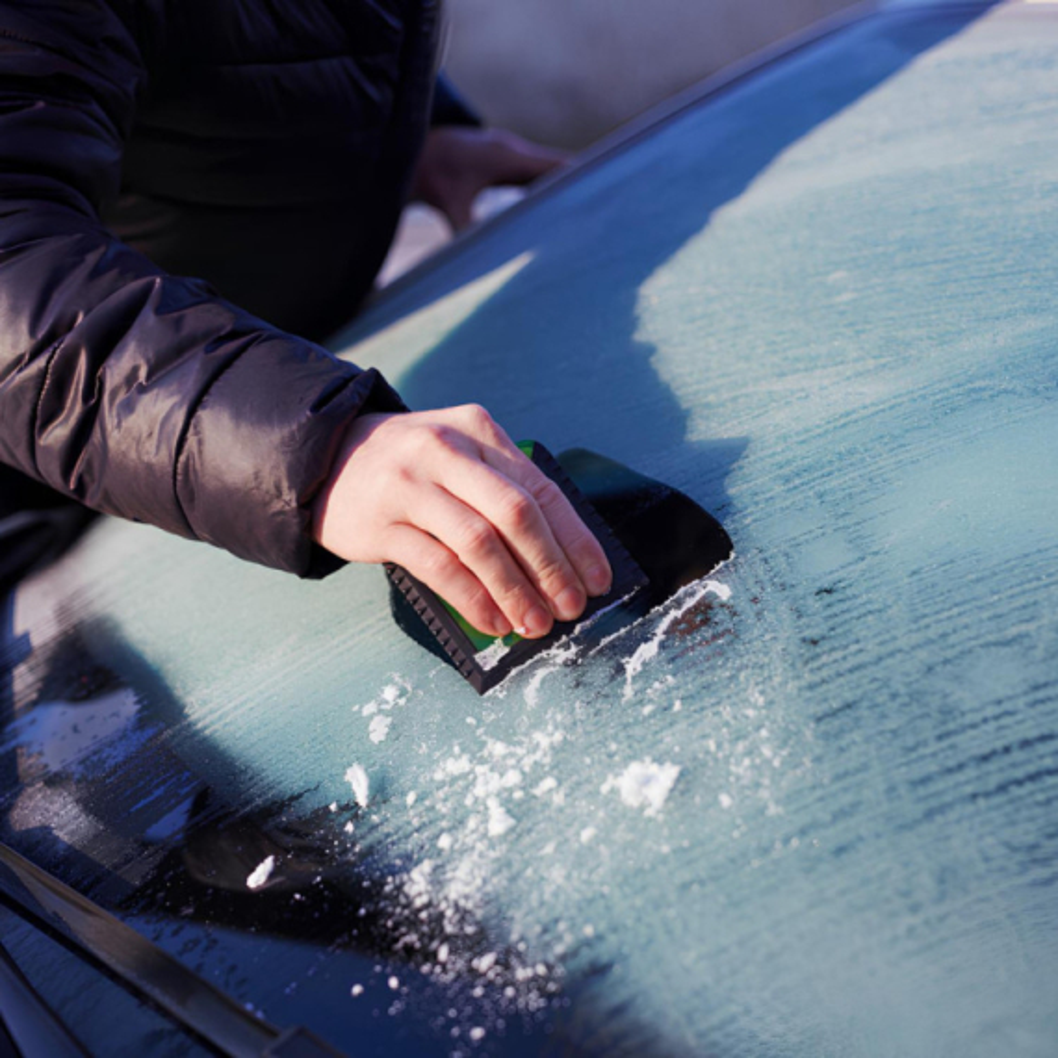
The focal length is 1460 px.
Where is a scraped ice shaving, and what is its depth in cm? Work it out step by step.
Location: (667, 624)
Edges: (624, 698), (711, 581)
Span in pixels = sqrt((711 - 624)**2 + (698 - 581)**2) = 146 px
Real span ~ 6.8 cm
Depth = focal length * real span / span in pixels = 1460 * 6.8 / 146 = 68.0 cm
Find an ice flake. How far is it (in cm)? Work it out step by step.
Location: (645, 786)
Edges: (602, 791), (674, 780)
Span in pixels = sqrt((674 - 602)**2 + (791 - 780)**2) = 73 px
Real span ~ 3.1 cm
Depth = focal length * real span / span in pixels = 1460 * 3.1 / 73 = 62.0 cm
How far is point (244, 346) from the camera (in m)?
0.740
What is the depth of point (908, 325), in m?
0.795
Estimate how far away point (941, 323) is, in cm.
78.7
